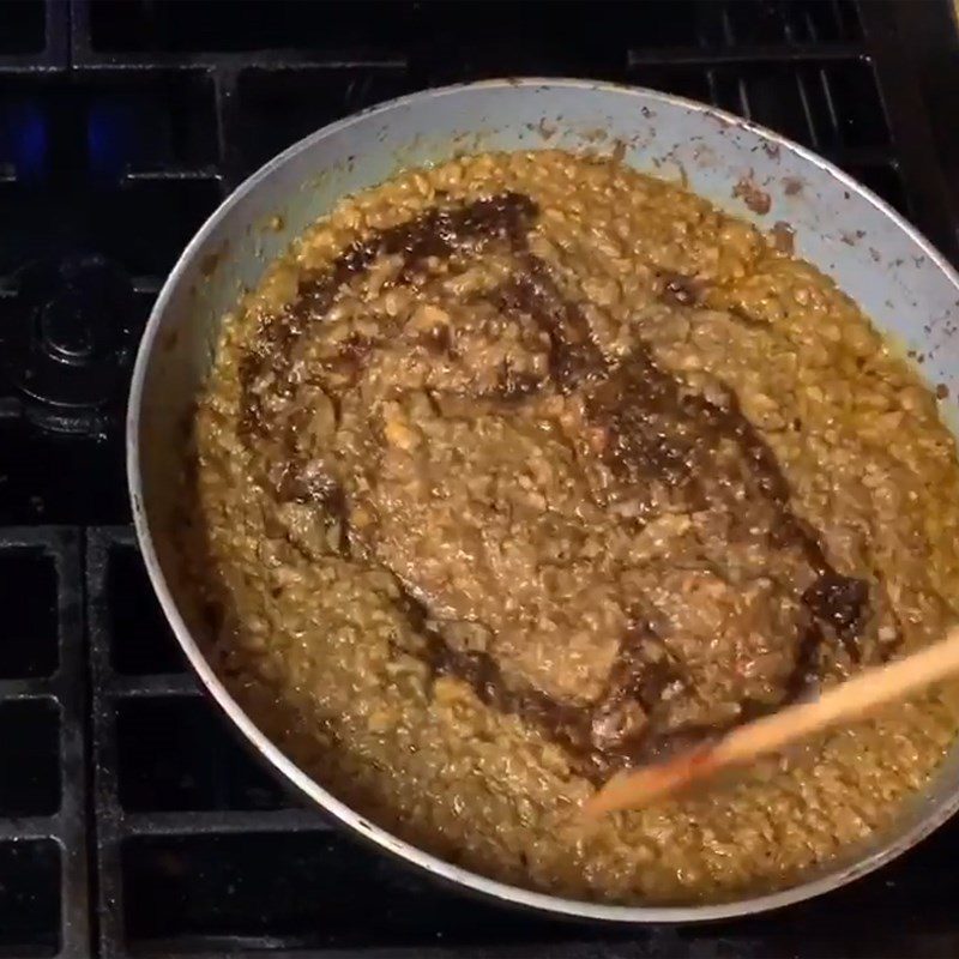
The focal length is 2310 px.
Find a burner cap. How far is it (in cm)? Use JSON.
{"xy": [71, 336], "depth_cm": 90.1}
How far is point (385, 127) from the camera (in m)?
0.934
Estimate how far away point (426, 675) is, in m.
0.853
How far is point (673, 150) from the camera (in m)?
0.966
